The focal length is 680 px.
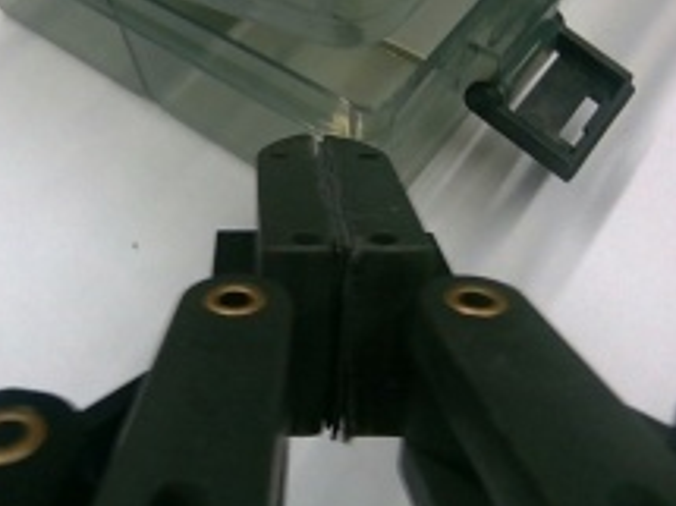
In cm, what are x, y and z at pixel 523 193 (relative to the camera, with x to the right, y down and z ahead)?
(3.9, -1.3, 15.0)

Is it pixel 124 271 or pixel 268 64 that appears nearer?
pixel 268 64

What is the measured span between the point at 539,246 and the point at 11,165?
0.400 feet

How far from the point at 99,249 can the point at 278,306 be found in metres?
0.086

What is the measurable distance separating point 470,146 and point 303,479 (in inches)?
3.17

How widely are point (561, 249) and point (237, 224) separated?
0.221ft

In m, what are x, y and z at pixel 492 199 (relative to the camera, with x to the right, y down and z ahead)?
(0.032, -0.012, 0.150)

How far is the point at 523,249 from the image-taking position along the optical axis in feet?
0.470

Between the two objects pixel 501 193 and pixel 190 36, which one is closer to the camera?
pixel 190 36

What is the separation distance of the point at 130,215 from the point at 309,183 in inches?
2.74

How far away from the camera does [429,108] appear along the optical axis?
12.5 cm

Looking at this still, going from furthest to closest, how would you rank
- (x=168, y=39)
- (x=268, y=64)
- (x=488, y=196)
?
(x=488, y=196) → (x=168, y=39) → (x=268, y=64)

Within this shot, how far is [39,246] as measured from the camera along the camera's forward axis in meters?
0.146

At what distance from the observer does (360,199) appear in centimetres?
9.1

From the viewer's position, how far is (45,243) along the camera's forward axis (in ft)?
0.481

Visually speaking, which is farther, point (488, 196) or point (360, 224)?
point (488, 196)

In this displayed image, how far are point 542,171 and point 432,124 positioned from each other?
3.3cm

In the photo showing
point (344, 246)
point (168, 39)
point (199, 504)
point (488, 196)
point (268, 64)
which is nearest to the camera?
point (199, 504)

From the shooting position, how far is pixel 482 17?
0.119 metres

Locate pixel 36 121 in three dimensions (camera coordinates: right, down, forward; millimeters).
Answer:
(-76, -33, 163)

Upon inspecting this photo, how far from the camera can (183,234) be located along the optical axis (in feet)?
0.483

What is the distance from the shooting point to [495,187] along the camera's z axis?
0.151m

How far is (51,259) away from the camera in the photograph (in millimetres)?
145
